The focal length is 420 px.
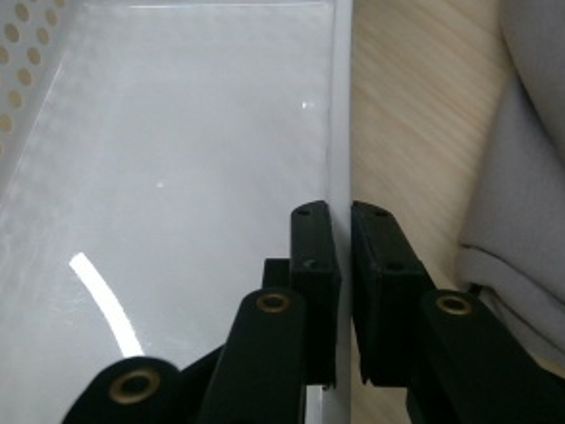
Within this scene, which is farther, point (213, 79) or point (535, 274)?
point (213, 79)

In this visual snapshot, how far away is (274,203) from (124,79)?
0.111 metres

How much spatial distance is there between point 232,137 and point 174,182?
3.5 centimetres

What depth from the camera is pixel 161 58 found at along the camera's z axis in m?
0.228

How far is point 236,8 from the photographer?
23.7cm

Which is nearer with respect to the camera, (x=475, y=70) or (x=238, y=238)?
(x=238, y=238)

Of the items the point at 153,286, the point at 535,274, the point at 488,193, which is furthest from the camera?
the point at 153,286

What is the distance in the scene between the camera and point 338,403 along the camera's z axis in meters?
0.076

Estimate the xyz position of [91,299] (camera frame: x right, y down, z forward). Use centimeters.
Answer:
(-8.1, 3.7, 18.0)

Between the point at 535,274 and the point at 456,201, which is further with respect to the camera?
the point at 456,201

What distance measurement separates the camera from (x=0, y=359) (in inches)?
6.85

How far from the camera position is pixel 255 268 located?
177 millimetres

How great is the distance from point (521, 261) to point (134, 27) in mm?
228

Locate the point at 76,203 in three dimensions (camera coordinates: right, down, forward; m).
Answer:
(-0.097, -0.004, 0.199)

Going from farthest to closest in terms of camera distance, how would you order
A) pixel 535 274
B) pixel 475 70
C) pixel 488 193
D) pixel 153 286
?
pixel 475 70 > pixel 153 286 > pixel 488 193 > pixel 535 274

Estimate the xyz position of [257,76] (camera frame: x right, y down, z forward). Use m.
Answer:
(-0.013, -0.071, 0.217)

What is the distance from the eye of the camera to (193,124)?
0.209 m

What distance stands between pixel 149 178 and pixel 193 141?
0.090 feet

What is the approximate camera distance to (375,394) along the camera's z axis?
152 mm

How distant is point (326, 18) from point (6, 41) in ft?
0.538

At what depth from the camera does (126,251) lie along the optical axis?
7.36 inches

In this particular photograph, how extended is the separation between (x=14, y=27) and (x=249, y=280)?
17.6cm

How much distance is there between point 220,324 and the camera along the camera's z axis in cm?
17.0
